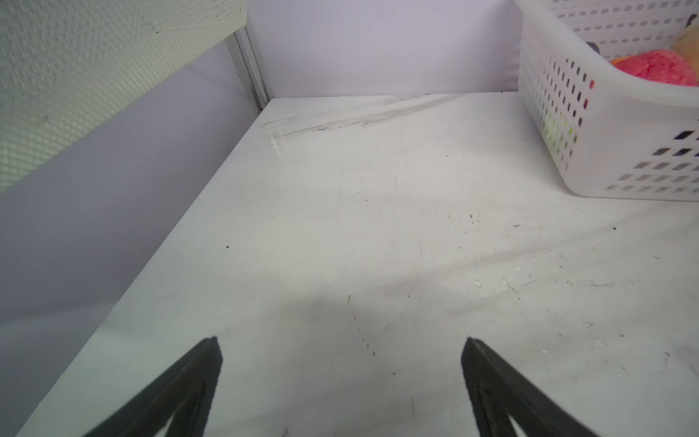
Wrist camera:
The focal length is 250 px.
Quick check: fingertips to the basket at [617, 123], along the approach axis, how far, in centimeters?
Still 11.2 cm.
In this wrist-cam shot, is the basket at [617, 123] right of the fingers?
yes
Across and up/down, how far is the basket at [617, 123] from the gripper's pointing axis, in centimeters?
You'd move 18.9 cm right and 6.5 cm up.
